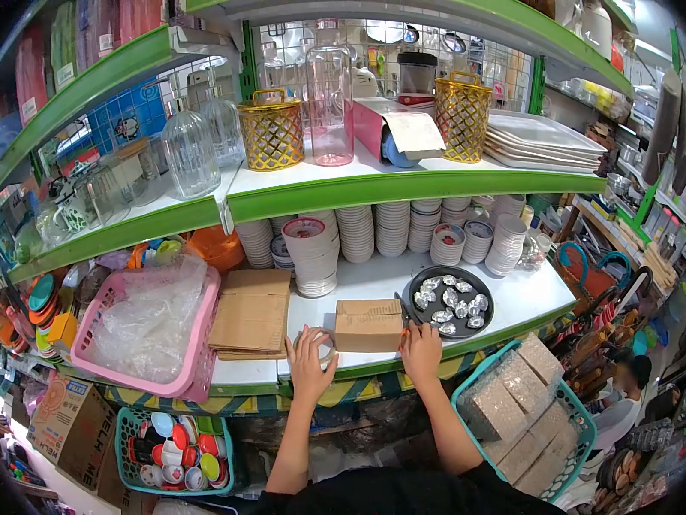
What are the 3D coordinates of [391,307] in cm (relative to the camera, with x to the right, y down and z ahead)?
(9.7, 10.0, 51.5)

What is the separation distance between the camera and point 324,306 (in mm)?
625

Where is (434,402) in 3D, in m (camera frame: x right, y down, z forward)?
(0.167, 0.266, 0.408)

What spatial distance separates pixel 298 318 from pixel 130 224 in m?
0.422

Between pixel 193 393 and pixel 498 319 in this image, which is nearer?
pixel 193 393

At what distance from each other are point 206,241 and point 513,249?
0.864 m

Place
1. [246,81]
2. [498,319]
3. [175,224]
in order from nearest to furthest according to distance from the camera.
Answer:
1. [175,224]
2. [246,81]
3. [498,319]

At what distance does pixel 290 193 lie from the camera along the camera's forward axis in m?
0.354

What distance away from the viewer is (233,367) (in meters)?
0.498

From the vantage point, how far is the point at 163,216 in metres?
0.339

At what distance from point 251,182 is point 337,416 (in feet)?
2.479

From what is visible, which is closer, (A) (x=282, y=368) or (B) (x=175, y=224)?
(B) (x=175, y=224)

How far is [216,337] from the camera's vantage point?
48.1 cm

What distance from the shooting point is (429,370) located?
1.465ft

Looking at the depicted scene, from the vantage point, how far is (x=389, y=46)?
5.686 feet

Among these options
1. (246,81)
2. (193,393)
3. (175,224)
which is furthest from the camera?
(246,81)

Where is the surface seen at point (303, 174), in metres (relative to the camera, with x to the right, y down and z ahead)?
(-0.057, -0.120, 0.365)

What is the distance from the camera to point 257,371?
0.499m

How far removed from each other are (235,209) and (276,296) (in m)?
0.257

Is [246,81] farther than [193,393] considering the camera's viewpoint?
Yes

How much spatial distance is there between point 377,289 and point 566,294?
1.966ft

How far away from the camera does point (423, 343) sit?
0.484 m

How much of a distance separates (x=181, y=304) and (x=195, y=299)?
4.5cm
